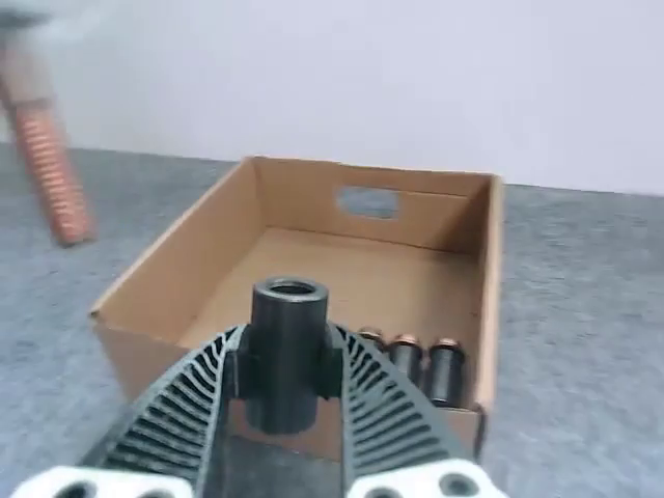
When you look at this picture and think about how far things are from the camera, which would you say is nearer, the box @ <167, 281> or the sleeve @ <285, 348>?
Answer:
The sleeve.
Is the surface at <525, 217> more than 70 cm from where the picture was taken?
Answer:
No.
Give me the range from the camera to the surface at <155, 192>. (Unit: cm)
Answer:
Roughly 47.9 cm.
How far away does the surface at <265, 227> sit from the point where this was shot, in cm?
Answer:
Roughly 38.7 cm.
Camera-to-surface at <451, 323> range, in cm?
Answer:
Roughly 29.4 cm.
Given the surface at <302, 315> and the surface at <135, 296>, return the one farther from the camera.
Answer:
The surface at <135, 296>.
Guess how far the surface at <206, 66> is from the lens. (Unit: cm)
Answer:
Roughly 45.6 cm.
Distance from the sleeve @ <285, 348> to the box @ <167, 281>, in cm?
Answer:
Roughly 18.0 cm.
